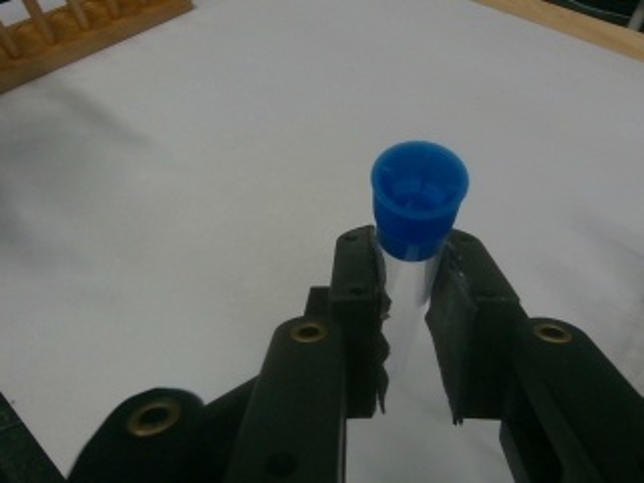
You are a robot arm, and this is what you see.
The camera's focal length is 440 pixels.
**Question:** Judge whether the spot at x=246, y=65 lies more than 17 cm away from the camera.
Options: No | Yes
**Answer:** Yes

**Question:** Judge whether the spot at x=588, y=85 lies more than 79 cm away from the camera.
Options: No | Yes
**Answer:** No

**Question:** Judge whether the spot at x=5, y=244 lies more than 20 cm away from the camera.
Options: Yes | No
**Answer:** Yes

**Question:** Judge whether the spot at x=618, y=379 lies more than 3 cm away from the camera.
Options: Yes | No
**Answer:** Yes

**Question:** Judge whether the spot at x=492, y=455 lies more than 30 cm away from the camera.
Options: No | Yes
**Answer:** No

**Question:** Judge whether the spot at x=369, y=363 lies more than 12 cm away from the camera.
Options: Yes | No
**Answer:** No

